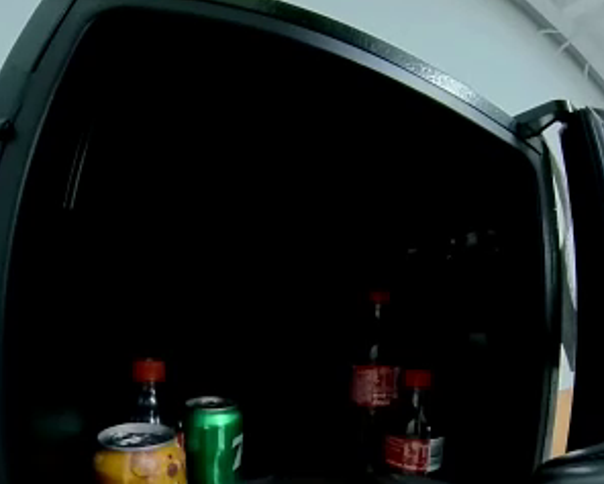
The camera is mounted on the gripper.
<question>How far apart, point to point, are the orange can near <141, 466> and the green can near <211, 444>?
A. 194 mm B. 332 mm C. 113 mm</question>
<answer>C</answer>
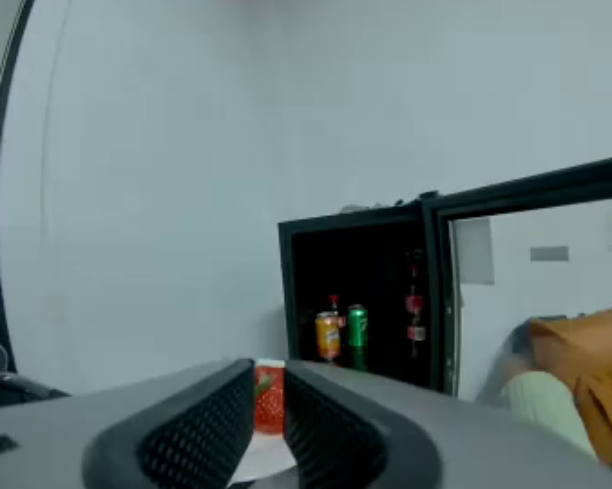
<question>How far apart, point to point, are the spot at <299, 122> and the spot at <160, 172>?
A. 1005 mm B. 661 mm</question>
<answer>B</answer>
